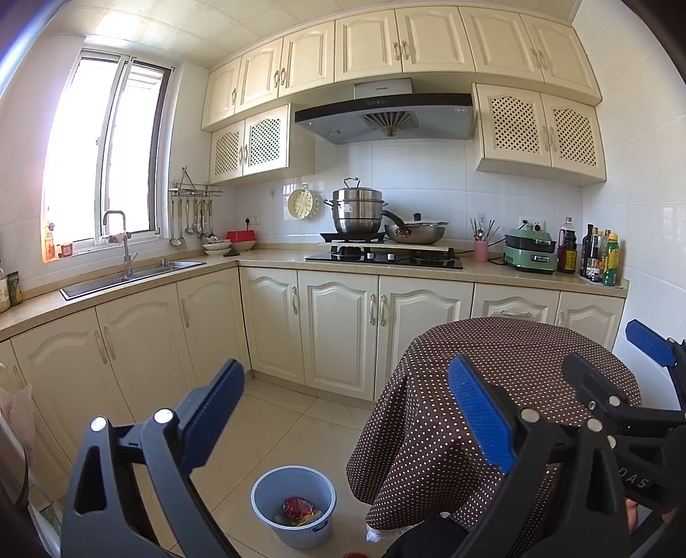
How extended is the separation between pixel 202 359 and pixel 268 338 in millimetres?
413

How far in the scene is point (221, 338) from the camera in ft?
4.395

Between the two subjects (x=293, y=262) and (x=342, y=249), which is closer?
(x=293, y=262)

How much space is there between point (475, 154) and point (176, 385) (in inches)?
80.63

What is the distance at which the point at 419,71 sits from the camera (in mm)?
953

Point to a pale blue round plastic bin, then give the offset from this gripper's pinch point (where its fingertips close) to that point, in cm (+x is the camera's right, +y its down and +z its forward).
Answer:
[293,507], offset (-17.8, 72.7, 53.5)

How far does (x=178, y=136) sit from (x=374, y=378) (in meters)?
2.042

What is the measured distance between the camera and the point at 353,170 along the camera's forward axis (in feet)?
5.405

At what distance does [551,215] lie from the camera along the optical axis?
121.2 cm

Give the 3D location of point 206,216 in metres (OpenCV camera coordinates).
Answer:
(-1.062, -0.544, 1.776)

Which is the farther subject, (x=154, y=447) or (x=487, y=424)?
(x=487, y=424)

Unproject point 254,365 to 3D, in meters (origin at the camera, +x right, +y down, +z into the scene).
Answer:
(-0.586, 0.501, 1.582)

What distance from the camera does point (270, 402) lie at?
4.578ft

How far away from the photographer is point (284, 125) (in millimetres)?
1421

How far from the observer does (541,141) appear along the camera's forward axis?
90.4 cm

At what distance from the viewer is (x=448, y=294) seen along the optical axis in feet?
3.407

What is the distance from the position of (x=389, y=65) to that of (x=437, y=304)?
4.056 ft

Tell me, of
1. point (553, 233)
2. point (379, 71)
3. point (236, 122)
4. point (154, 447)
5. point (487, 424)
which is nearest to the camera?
point (154, 447)
